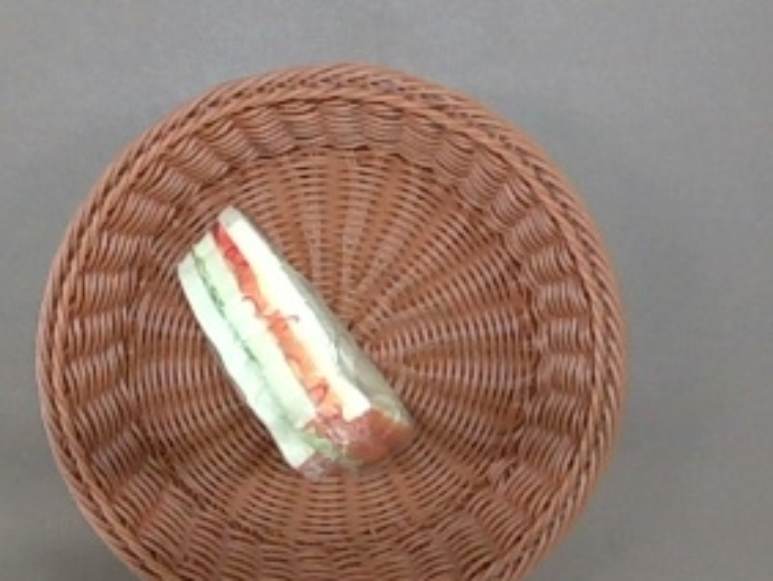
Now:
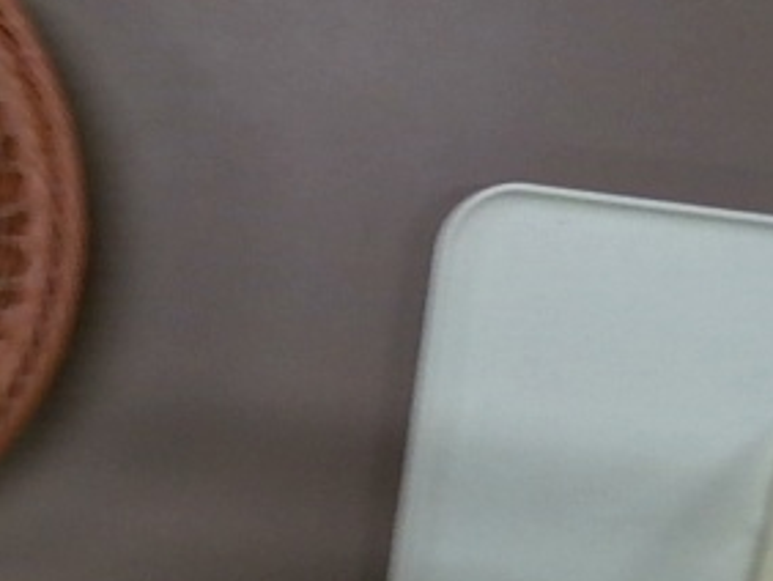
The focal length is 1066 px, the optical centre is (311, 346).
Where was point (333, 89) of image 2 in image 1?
[761, 174]
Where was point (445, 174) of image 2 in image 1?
out of view
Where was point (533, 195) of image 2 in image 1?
out of view
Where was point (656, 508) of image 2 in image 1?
out of view
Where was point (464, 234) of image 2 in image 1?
out of view
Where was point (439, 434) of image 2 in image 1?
out of view
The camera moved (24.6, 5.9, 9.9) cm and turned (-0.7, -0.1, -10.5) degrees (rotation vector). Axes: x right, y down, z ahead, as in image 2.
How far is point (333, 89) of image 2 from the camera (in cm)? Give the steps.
Same point in image 1: (761, 174)
Lens distortion: small
Corrected for the turn = (761, 174) rotated by (0.7, 0.1, 10.5) degrees = (789, 246)
Disparity in x = 789 − 333 = 456 px
Pixels from centre = 789 − 311 = 478 px
Depth = (focal length × move right − pixels from centre × move ahead) ÷ disparity = (1066 × 24.6 − 478 × 9.9) ÷ 456 = (26223.6 − 4732.2) ÷ 456 = 21491.4 ÷ 456 = 47.1 cm
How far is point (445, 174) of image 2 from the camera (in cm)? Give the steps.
Same point in image 1: out of view, so can't triangulate
Estimated depth ≈ 47.0 cm
